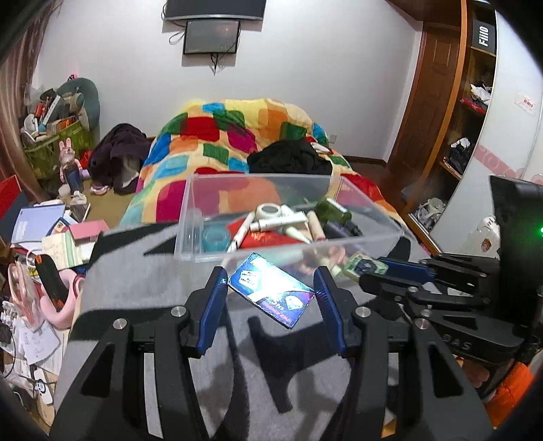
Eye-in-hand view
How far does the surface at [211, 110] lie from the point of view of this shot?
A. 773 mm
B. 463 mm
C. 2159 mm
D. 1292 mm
A.
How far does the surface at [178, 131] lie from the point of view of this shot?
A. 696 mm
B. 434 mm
A.
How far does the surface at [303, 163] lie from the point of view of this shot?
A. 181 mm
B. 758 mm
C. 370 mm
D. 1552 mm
B.
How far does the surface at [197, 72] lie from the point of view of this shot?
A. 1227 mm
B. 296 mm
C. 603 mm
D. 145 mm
A.
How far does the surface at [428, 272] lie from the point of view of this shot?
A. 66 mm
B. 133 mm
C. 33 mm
B.
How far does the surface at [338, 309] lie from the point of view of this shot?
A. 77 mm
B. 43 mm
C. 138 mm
A.
